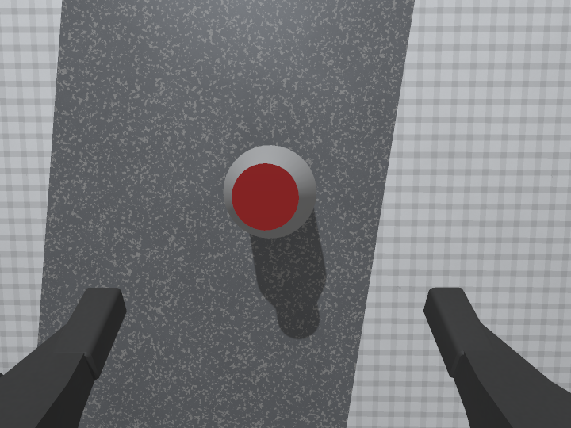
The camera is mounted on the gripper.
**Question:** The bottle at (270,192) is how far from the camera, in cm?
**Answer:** About 18.2 centimetres.

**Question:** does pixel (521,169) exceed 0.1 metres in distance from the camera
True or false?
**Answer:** True.

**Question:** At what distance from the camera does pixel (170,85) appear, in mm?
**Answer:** Close to 306 millimetres.

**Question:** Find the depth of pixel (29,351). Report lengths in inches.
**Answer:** 13.0 inches.

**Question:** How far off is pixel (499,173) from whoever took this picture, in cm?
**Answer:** The camera is 31.0 centimetres from pixel (499,173).

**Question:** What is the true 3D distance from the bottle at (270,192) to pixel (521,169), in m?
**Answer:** Around 0.227 metres, point to point.

